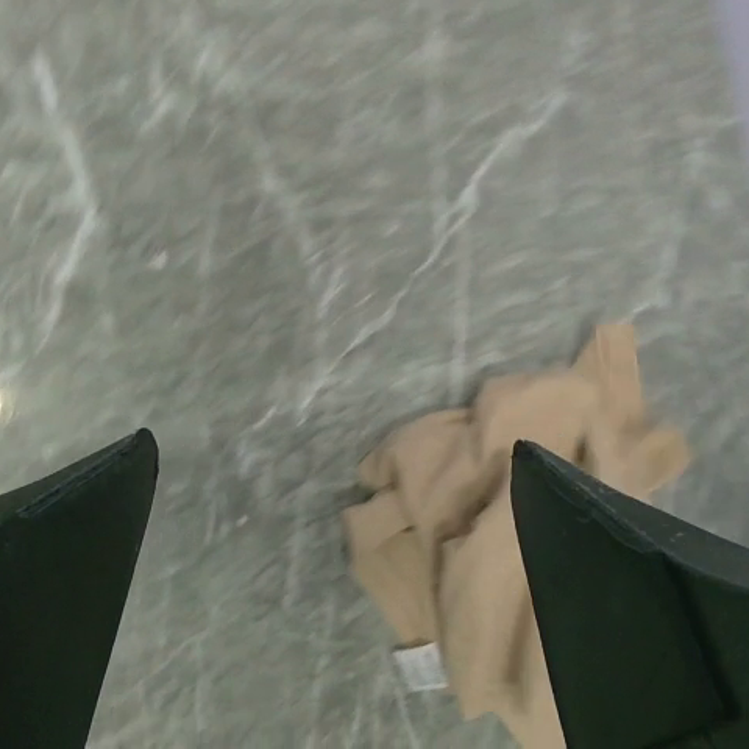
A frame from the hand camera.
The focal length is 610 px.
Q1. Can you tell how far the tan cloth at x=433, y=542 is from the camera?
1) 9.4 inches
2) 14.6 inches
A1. 2) 14.6 inches

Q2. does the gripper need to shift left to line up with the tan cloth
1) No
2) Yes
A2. 1) No

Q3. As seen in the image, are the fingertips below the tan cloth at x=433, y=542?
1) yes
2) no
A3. 2) no

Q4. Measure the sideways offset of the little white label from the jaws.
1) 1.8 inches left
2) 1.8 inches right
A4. 2) 1.8 inches right

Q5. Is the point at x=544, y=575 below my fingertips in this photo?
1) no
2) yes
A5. 2) yes

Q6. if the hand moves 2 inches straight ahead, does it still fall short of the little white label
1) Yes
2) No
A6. 2) No

